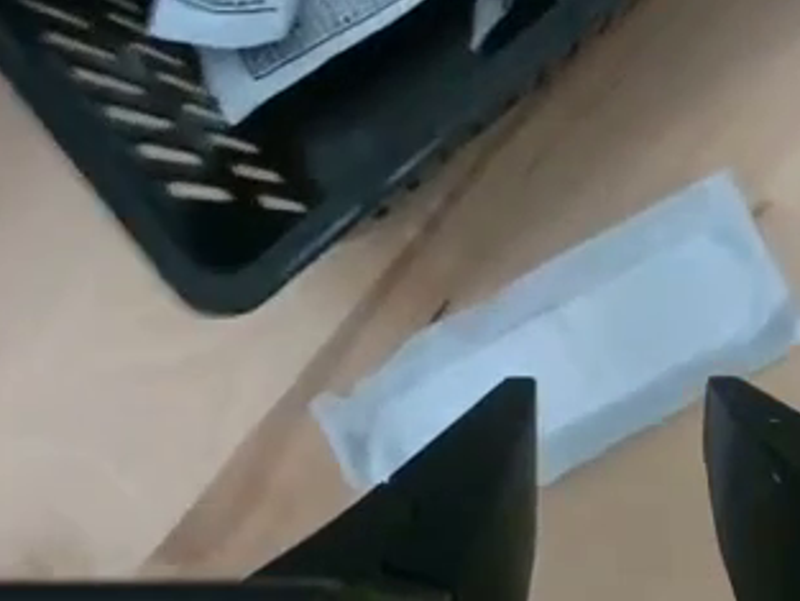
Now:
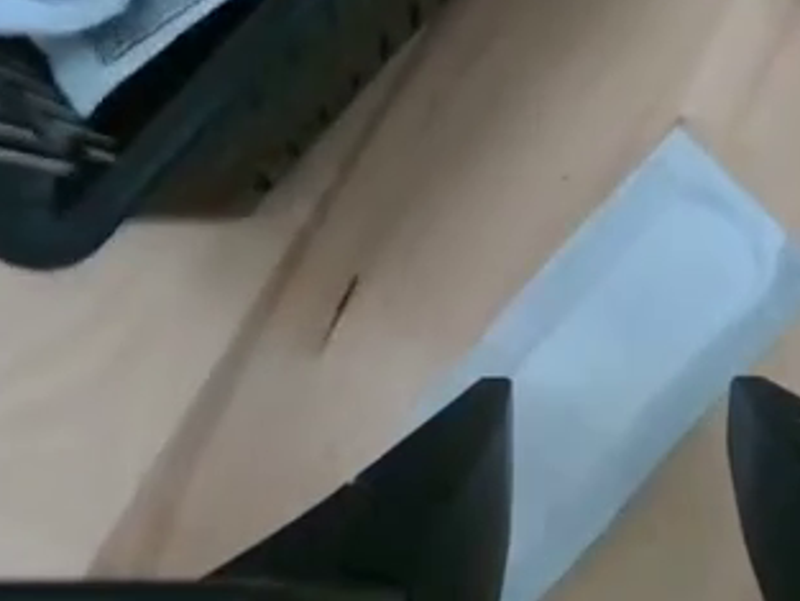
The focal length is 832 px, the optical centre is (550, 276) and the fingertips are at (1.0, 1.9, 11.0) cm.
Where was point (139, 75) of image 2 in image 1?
[286, 93]
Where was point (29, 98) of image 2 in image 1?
[189, 110]
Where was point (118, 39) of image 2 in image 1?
[270, 56]
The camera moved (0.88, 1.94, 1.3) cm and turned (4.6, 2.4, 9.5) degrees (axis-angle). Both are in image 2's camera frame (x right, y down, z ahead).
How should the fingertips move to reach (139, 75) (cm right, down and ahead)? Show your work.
Match in image 1: (286, 93)
Lens distortion: small
With the camera's turn undone = (286, 93) rotated by (-4.6, -2.4, -9.5) degrees = (229, 208)
Disparity in y = 208 - 75 = 133 px
Pixels from centre = 208 - 276 = -68 px
Depth = (focal length * move down - pixels from centre * move ahead) / disparity = (832 * 1.94 - (-68) * 1.3) / 133 = (1614.08 - (-88.4)) / 133 = 1702.48 / 133 = 12.8 cm
Right of the camera = (x - centre x) * depth / focal length = (139 - 550) * 12.8 / 832 = -6.3 cm
Down from the camera = (y - centre y) * depth / focal length = (75 - 276) * 12.8 / 832 = -3.1 cm
Offset = (right, down, depth) - fingertips = (-6.3, -3.1, 12.8) - (1.0, 1.9, 11.0) = (-7.3, -5.0, 1.8) cm
If I closed now, would that point be between the fingertips? no
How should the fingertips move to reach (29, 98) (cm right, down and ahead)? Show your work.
Match in image 1: (189, 110)
Lens distortion: small
With the camera's turn undone = (189, 110) rotated by (-4.6, -2.4, -9.5) degrees = (133, 241)
Disparity in y = 241 - 98 = 143 px
Pixels from centre = 241 - 276 = -35 px
Depth = (focal length * move down - pixels from centre * move ahead) / disparity = (832 * 1.94 - (-35) * 1.3) / 143 = (1614.08 - (-45.5)) / 143 = 1659.58 / 143 = 11.6 cm
Right of the camera = (x - centre x) * depth / focal length = (29 - 550) * 11.6 / 832 = -7.3 cm
Down from the camera = (y - centre y) * depth / focal length = (98 - 276) * 11.6 / 832 = -2.5 cm
Offset = (right, down, depth) - fingertips = (-7.3, -2.5, 11.6) - (1.0, 1.9, 11.0) = (-8.3, -4.4, 0.6) cm
If I closed now, would that point be between the fingertips? no
